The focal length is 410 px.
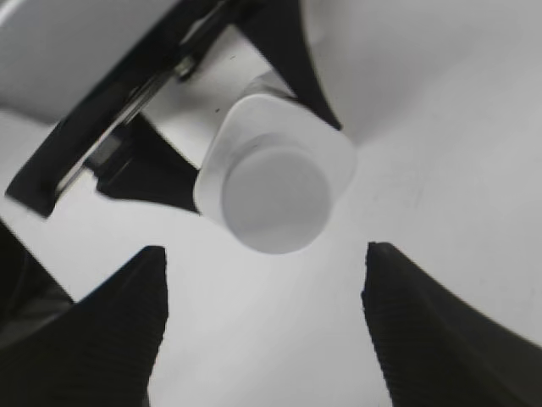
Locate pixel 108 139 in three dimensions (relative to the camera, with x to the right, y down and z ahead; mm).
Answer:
(-68, -20, 174)

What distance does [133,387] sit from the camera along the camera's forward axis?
9.3 cm

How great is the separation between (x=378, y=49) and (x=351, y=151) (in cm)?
10.2

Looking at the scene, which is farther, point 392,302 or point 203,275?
point 203,275

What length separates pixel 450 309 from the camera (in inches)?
3.29

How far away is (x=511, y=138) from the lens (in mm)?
263

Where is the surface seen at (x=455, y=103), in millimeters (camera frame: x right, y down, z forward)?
(112, -52, 257)

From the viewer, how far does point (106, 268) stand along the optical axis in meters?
0.287

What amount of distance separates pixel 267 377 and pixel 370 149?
18.7cm

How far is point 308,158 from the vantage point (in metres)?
0.144

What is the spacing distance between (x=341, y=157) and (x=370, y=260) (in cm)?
6.8

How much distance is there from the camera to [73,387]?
64 mm

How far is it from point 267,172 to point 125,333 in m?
0.070

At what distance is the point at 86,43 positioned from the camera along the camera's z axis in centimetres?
7.8

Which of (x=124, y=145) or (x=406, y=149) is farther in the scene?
(x=406, y=149)

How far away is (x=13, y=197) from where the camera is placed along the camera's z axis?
171mm

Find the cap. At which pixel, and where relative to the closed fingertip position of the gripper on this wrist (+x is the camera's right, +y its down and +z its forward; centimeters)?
(276, 199), offset (0.2, -2.1, 2.2)

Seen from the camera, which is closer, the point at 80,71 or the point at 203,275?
the point at 80,71
